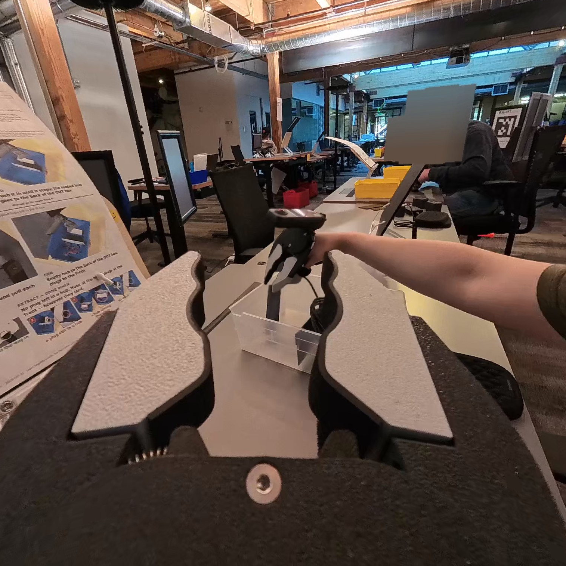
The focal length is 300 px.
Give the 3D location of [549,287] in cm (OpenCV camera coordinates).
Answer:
(33.7, 0.5, 40.4)

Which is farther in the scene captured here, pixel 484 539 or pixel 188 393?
pixel 188 393

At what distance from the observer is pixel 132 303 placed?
9.1 centimetres

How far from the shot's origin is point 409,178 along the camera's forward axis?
0.982 m

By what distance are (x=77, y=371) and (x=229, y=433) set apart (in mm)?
431

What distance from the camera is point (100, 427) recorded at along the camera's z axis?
0.196 feet

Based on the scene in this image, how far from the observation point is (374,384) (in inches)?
2.85

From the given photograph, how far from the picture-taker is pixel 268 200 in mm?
4762

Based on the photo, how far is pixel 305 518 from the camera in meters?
0.047

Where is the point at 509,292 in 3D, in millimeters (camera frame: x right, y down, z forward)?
(314, 11, 440)

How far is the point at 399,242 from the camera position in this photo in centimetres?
53.9

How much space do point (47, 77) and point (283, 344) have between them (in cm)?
312.3

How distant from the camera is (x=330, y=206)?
1972mm

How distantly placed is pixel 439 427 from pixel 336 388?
0.85 inches

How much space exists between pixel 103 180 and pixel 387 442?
3.554 ft

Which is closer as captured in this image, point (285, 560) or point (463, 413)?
point (285, 560)

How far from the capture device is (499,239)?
3.174 metres

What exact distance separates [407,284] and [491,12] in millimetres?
6505

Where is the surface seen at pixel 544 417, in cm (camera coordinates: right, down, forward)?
(105.1, 54.2, 130.2)

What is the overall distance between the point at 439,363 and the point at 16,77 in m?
5.261
